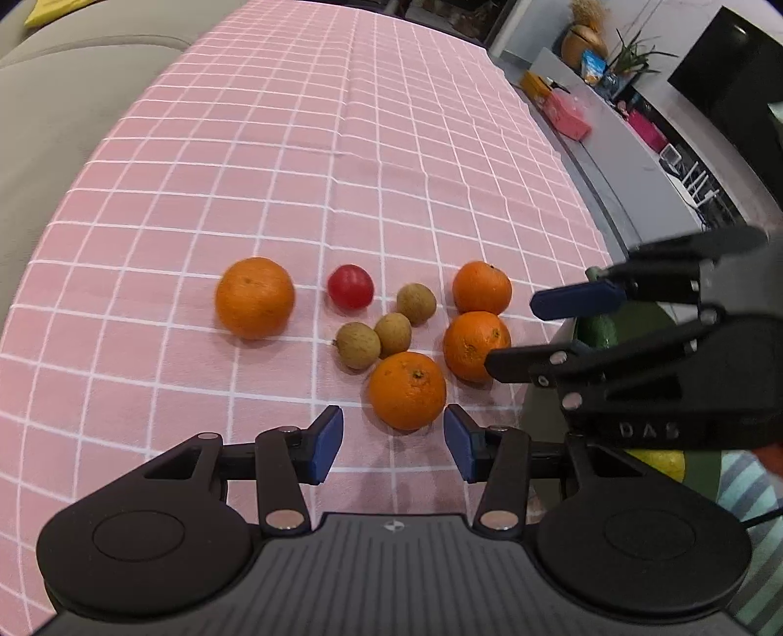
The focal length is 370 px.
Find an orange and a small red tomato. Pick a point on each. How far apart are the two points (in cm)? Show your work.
Orange: at (406, 389), depth ≈ 18.9 cm
Small red tomato: at (349, 285), depth ≈ 22.4 cm
Difference across the image ≈ 6.7 cm
Depth difference = 22.4 - 18.9 = 3.5 cm
Straight-line distance = √(difference across the image² + depth difference²) = √(6.7² + 3.5²) = 7.6 cm
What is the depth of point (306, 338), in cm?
22.1
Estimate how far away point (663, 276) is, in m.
0.151
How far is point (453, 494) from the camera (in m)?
0.201
